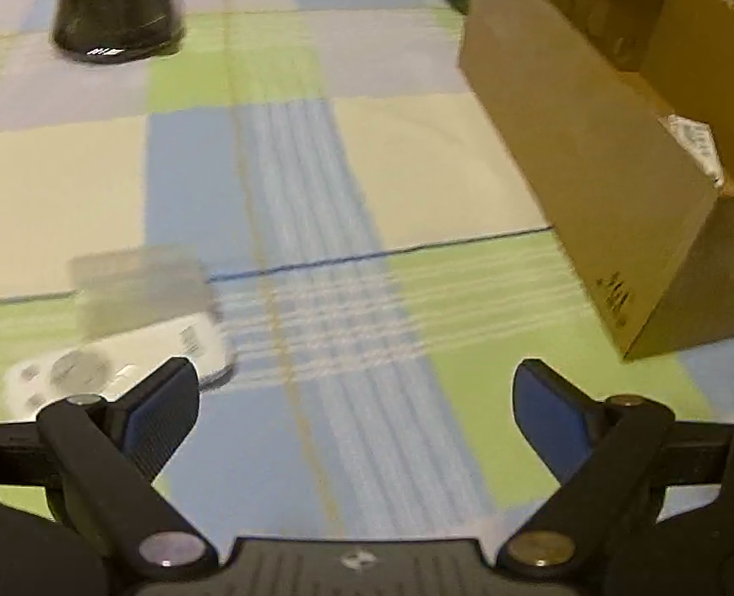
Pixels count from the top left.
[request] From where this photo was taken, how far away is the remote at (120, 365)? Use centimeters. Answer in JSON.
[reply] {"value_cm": 29.2}
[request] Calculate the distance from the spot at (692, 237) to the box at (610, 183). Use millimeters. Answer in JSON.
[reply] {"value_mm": 75}
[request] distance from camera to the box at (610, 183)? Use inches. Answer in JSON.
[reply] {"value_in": 13.2}
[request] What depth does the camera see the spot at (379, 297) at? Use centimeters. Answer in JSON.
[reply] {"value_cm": 36.1}
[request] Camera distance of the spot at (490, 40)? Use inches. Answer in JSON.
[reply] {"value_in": 18.3}
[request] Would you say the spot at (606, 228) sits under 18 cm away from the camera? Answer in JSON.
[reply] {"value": false}
